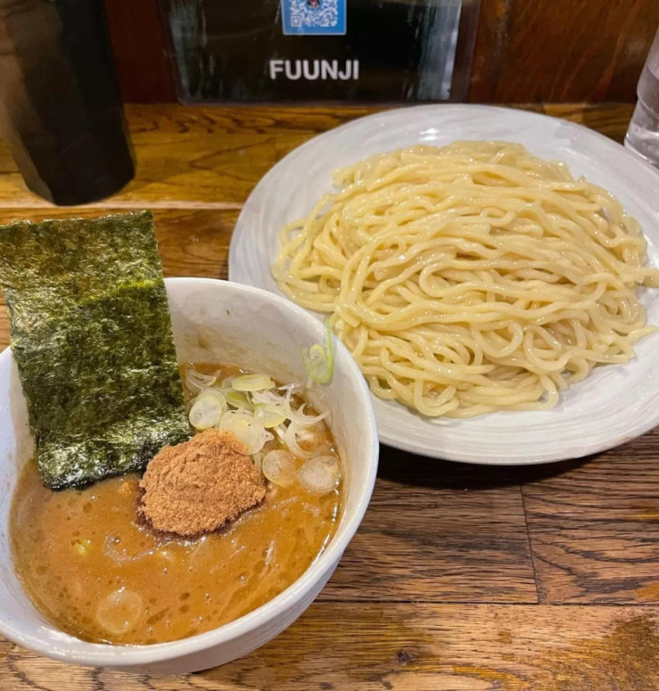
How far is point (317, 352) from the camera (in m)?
0.25
